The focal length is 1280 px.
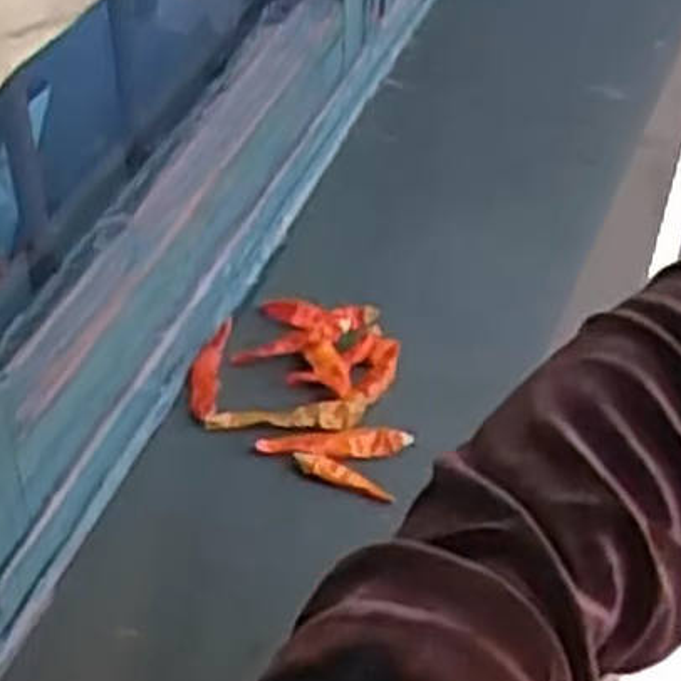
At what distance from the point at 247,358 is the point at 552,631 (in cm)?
36.7

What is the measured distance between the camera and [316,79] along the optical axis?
725 millimetres

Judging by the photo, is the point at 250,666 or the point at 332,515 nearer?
the point at 250,666

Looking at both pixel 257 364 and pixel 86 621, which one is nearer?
pixel 86 621

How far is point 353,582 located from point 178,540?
0.27 m

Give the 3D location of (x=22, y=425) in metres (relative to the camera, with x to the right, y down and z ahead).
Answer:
(-0.115, 0.031, 0.454)

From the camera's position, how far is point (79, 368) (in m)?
0.49

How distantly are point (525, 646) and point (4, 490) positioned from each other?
24.8 cm

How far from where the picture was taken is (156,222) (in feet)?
1.81

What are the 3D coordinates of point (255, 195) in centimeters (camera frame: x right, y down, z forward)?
(-4.3, -7.3, 64.7)

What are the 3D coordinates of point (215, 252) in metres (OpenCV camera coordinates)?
(-0.059, -0.041, 0.603)

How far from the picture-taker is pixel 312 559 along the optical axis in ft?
1.66

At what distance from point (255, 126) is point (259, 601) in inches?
9.68

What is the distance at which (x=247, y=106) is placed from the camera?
623 mm

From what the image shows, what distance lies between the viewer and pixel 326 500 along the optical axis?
0.54 m

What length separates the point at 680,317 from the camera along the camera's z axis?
305 millimetres

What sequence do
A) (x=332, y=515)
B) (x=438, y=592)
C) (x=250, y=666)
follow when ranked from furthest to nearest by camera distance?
(x=332, y=515) → (x=250, y=666) → (x=438, y=592)

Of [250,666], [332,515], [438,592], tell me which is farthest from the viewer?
[332,515]

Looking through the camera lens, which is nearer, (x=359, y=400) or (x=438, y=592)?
(x=438, y=592)

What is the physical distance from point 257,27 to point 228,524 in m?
0.29

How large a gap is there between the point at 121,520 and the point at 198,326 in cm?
11.8

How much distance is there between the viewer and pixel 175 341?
0.57m

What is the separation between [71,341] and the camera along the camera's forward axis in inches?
19.11
